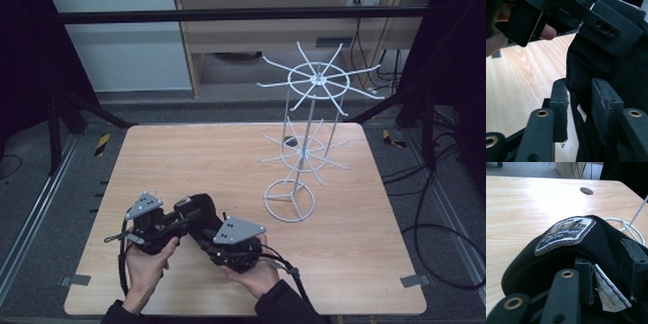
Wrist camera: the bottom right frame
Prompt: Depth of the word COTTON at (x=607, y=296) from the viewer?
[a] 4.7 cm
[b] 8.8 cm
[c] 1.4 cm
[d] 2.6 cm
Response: b

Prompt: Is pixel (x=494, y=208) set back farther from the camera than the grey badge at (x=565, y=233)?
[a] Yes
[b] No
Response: a

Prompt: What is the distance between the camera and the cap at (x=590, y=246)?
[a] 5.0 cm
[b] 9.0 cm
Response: b

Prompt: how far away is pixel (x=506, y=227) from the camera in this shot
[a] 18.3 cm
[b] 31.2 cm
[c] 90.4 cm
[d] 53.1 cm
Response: b

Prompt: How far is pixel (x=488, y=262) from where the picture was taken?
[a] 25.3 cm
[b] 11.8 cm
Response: a

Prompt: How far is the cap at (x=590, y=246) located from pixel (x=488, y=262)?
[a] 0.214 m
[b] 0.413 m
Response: a

